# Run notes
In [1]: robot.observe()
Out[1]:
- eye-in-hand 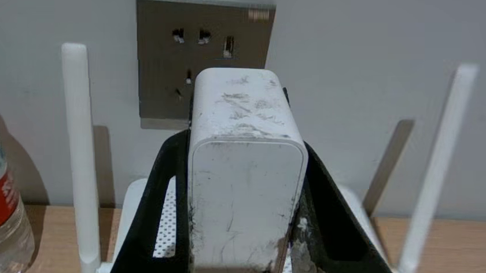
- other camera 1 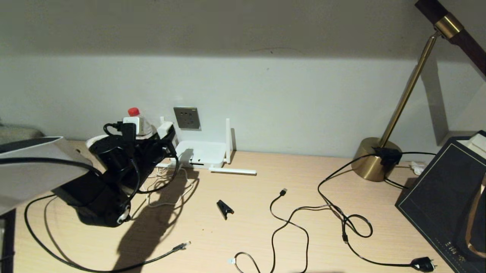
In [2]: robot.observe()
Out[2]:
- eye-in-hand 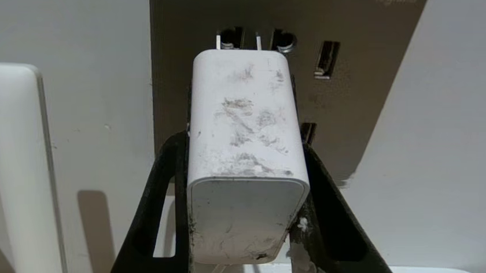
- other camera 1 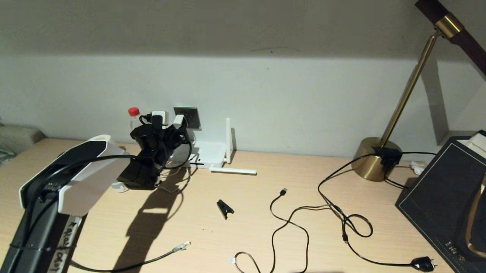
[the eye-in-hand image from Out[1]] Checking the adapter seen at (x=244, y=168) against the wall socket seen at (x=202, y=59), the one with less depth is the adapter.
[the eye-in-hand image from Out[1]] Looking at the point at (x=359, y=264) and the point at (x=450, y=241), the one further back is the point at (x=450, y=241).
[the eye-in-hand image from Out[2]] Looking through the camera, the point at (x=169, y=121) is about 14 cm away.
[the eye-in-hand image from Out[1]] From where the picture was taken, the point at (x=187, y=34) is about 24 cm away.
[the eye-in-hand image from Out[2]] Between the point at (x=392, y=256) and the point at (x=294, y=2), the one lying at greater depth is the point at (x=392, y=256).
